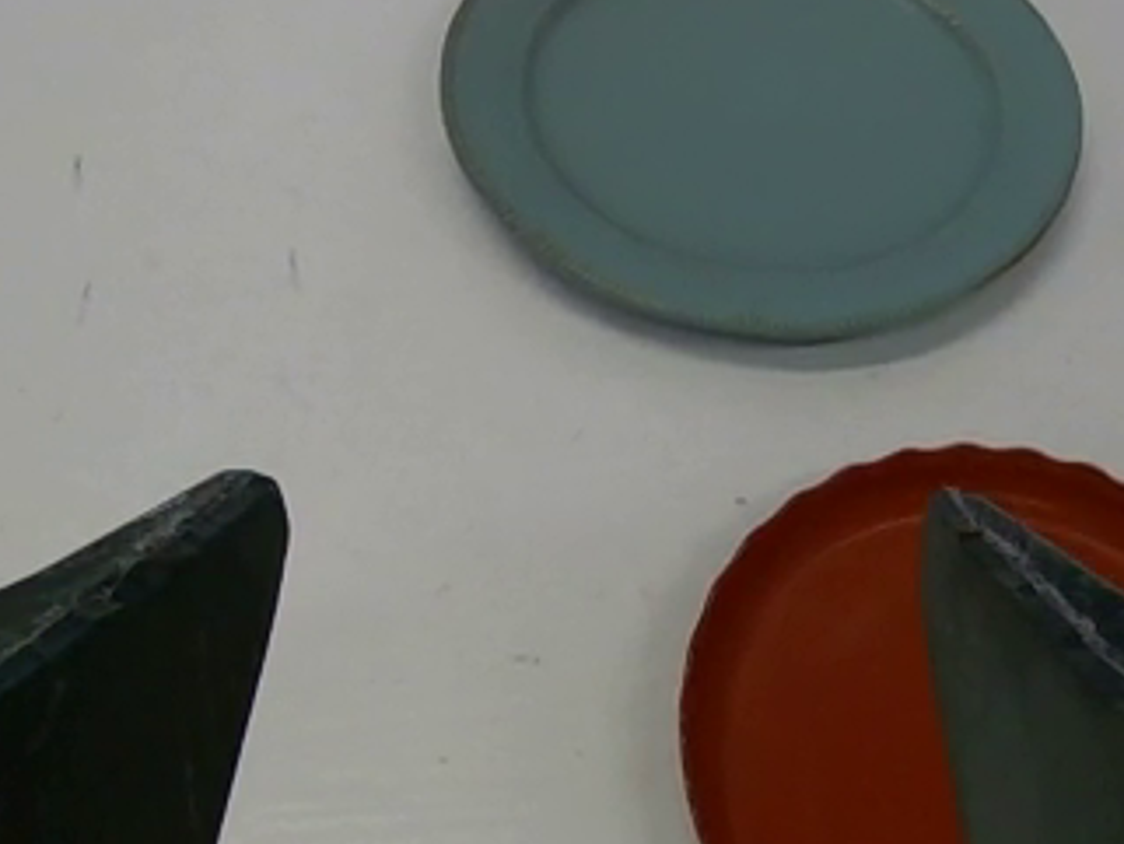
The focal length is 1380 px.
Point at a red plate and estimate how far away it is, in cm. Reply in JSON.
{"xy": [814, 768], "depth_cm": 34.7}
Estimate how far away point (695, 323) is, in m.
0.415
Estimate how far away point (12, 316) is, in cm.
41.7
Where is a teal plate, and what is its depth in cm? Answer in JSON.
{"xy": [754, 106], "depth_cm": 47.8}
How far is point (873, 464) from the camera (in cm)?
38.5
